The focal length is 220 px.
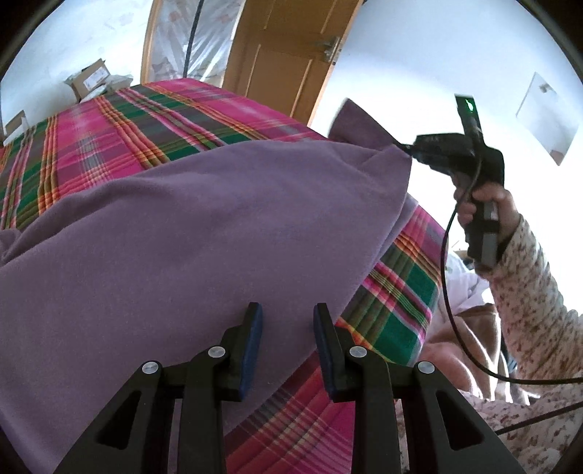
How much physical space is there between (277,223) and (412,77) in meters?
1.399

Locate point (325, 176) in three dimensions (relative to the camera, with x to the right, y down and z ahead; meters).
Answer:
(0.037, -0.079, 0.227)

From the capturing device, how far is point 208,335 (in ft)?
0.349

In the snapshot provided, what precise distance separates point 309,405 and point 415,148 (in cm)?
32.4

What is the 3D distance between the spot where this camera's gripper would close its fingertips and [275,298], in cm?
1.1

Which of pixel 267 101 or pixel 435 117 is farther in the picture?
pixel 267 101

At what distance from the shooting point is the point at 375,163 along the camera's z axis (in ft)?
0.903

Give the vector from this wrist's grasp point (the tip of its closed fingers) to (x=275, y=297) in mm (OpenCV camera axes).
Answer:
(-9, -7, 2)

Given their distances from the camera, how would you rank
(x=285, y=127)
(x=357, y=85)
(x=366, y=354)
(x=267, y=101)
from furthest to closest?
1. (x=267, y=101)
2. (x=357, y=85)
3. (x=285, y=127)
4. (x=366, y=354)

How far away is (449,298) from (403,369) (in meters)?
0.673

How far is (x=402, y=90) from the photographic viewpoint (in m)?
0.956

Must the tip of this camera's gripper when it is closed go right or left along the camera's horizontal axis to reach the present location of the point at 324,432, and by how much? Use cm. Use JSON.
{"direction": "right", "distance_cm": 1.9}

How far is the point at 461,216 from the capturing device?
0.208 m

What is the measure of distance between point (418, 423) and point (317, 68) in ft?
4.741

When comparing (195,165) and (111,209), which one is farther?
(195,165)

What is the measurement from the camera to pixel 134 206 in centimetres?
12.7

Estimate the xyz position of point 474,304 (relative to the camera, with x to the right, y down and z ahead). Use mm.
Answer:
(543, 156, 485)

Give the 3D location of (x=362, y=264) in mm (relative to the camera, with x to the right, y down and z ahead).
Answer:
(57, 10, 172)

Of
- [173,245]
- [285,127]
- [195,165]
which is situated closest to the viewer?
[173,245]

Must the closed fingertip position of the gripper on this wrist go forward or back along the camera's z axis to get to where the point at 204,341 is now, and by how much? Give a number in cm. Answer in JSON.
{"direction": "back", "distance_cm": 2.6}

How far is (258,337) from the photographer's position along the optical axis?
0.104 meters

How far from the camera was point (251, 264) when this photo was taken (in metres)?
0.138

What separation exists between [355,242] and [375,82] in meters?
1.397

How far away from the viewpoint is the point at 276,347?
0.385 feet

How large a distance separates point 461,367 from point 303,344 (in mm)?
464

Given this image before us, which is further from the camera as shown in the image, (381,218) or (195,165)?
(381,218)

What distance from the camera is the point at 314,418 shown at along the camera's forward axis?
102 millimetres
